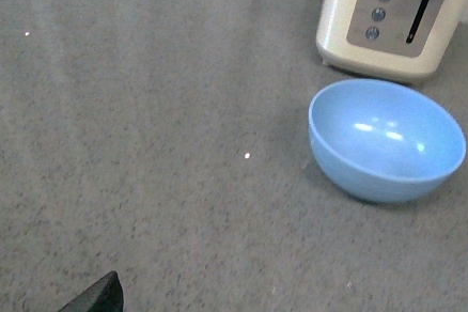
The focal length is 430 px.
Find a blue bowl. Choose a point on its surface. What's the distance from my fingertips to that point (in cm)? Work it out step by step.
Where the fingertips would meet: at (293, 288), depth: about 10.2 cm
Blue bowl: at (386, 143), depth: about 40.7 cm
Ahead = object depth - fingertip depth = 40.7 - 10.2 = 30.5 cm
Right of the fingertips: about 11.5 cm
Down from the fingertips: about -7.4 cm
Distance = sqrt(ahead^2 + right^2 + down^2) = sqrt(30.5^2 + 11.5^2 + (-7.4)^2) = 33.4 cm
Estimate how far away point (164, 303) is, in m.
0.281
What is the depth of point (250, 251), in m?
0.319
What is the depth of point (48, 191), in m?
0.337
